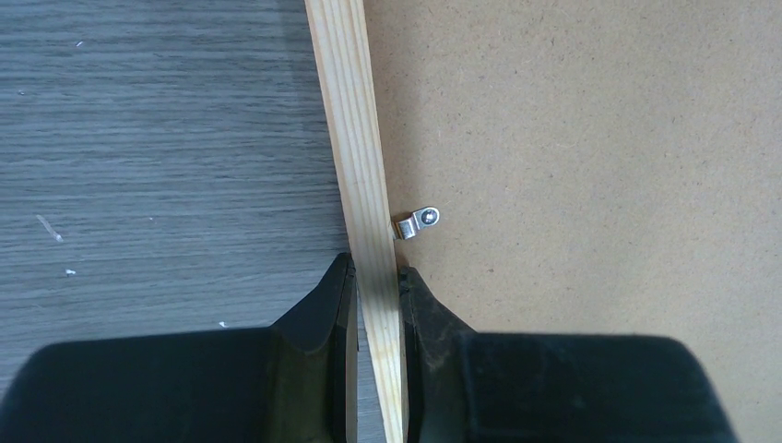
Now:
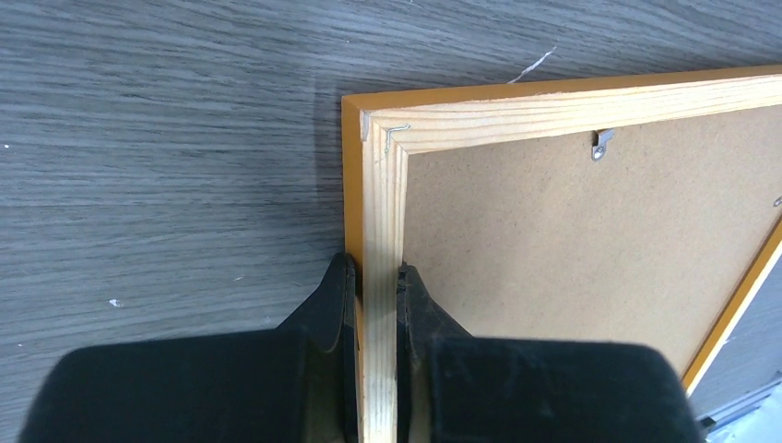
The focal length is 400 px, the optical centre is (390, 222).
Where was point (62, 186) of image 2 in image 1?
[183, 243]
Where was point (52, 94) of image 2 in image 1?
[173, 182]
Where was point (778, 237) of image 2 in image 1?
out of view
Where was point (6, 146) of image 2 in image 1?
[151, 219]
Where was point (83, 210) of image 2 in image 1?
[198, 259]
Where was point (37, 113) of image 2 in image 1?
[166, 196]
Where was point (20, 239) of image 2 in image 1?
[162, 279]
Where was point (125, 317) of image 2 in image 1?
hidden
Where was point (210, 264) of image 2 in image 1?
[289, 297]
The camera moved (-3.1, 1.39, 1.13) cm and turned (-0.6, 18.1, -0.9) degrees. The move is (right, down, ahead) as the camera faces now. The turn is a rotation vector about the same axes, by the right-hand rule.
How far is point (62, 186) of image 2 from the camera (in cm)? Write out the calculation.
Match in image 1: (183, 243)
Lens distortion: small
Without the rotation = (183, 243) rotated by (0.6, -18.1, 0.9) degrees = (-17, 238)
Shift in x = -17 - 62 = -79 px
Pixels from centre = -17 - 390 = -407 px
Depth = (focal length * move right - pixels from centre * move ahead) / shift = (400 * (-3.1) - (-407) * 1.13) / (-79) = (-1240 - (-459.91)) / (-79) = -780.09 / (-79) = 9.9 cm
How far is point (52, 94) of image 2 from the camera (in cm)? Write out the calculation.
Match in image 1: (173, 182)
Lens distortion: small
Without the rotation = (173, 182) rotated by (0.6, -18.1, 0.9) degrees = (-32, 160)
Shift in x = -32 - 52 = -84 px
Pixels from centre = -32 - 390 = -422 px
Depth = (focal length * move right - pixels from centre * move ahead) / shift = (400 * (-3.1) - (-422) * 1.13) / (-84) = (-1240 - (-476.86)) / (-84) = -763.14 / (-84) = 9.1 cm
